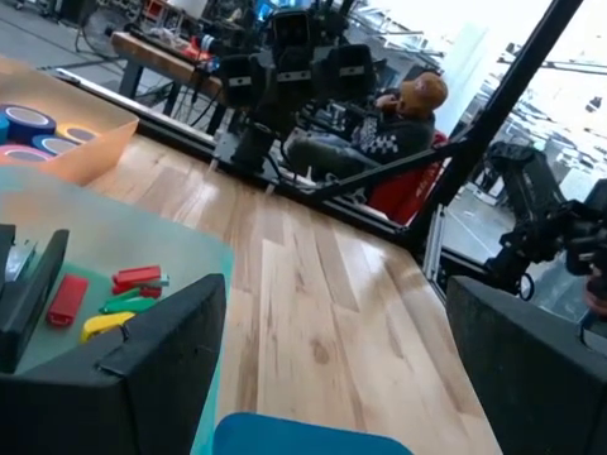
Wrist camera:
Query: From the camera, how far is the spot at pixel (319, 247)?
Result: About 63.7 cm.
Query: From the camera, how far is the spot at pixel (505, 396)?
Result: About 8.2 cm.
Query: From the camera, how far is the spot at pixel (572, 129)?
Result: About 375.1 cm.
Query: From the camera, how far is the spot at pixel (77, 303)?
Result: About 29.9 cm.
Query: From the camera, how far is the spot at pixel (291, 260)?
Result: About 55.0 cm.
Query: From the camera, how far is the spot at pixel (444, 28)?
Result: About 391.1 cm.
